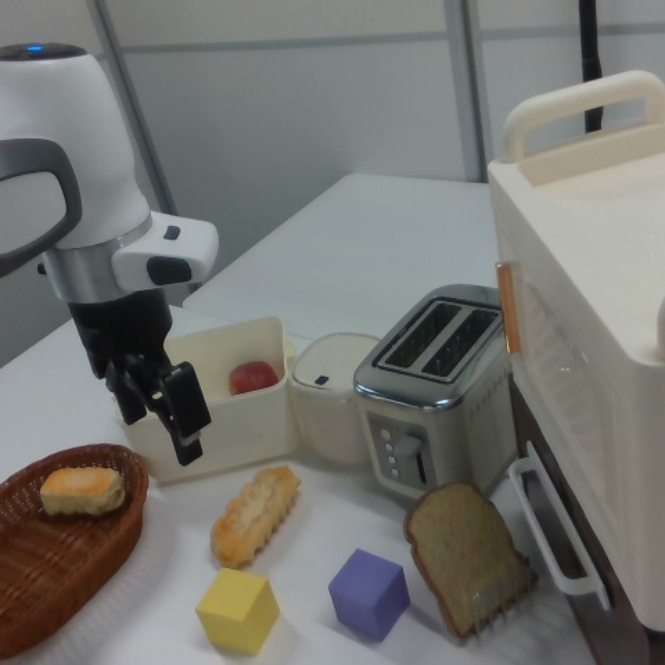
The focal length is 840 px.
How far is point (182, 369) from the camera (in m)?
0.661
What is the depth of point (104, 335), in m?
0.652
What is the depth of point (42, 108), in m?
0.546
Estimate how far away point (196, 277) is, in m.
0.627
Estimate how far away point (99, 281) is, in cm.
61.9
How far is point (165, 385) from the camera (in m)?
0.654
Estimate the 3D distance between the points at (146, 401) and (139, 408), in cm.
9.7
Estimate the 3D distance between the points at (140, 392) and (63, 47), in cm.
27.2
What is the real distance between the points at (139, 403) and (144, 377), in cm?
10.6
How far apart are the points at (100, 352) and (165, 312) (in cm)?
6.0
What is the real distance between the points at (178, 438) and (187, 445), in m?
0.010
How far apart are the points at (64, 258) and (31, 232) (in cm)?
6.6
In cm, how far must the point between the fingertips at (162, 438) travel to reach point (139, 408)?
4.5
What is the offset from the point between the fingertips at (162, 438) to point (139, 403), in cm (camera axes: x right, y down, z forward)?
-2.6, -2.9, 2.4
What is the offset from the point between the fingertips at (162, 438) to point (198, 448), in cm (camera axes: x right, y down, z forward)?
3.9, 0.3, -4.4
